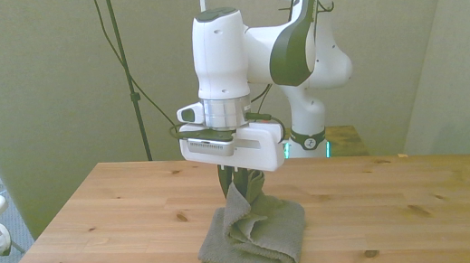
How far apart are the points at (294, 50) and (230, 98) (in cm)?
12.9
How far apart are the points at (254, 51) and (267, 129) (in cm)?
13.3
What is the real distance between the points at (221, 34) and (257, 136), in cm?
16.6
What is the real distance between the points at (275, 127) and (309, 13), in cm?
21.0
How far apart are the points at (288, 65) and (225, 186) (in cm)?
24.7
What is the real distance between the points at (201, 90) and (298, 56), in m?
0.17
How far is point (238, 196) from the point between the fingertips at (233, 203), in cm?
2.1
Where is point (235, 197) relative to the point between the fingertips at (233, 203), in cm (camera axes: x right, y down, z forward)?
0.6, -1.3, -2.1
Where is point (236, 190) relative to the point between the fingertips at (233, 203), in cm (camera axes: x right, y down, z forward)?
0.9, -2.7, -2.8
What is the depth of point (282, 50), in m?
0.57
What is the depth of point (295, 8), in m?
0.61
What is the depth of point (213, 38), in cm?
52.9
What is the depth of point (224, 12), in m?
0.53
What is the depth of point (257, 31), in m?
0.60
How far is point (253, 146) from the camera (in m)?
0.60
